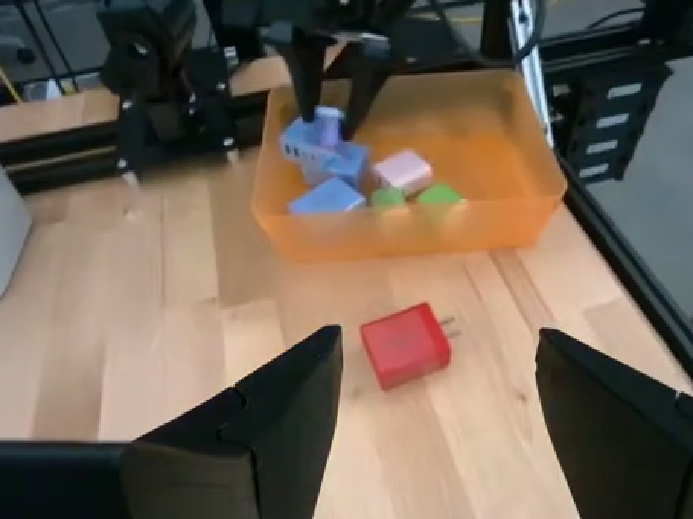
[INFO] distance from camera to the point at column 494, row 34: 513 mm
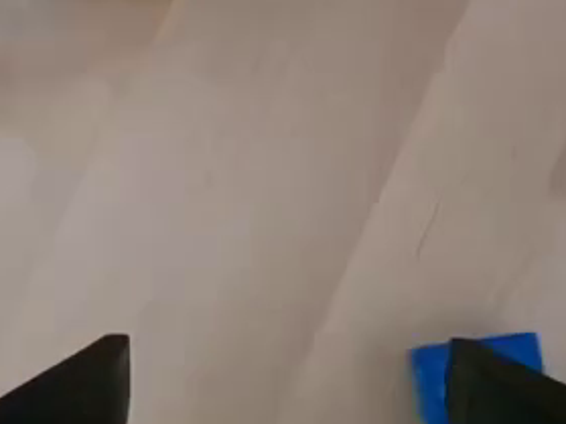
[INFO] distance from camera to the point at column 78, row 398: 77 mm
